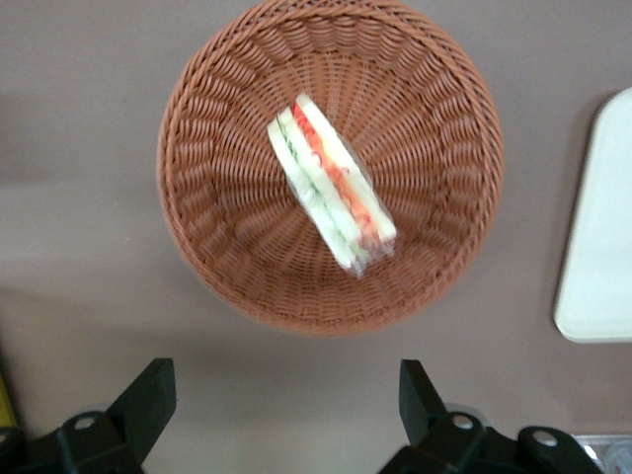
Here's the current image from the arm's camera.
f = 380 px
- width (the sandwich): 5.2 cm.
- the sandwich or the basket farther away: The basket.
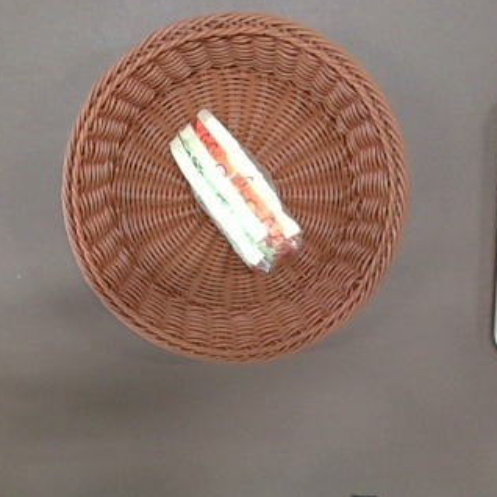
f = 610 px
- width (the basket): 29.0 cm.
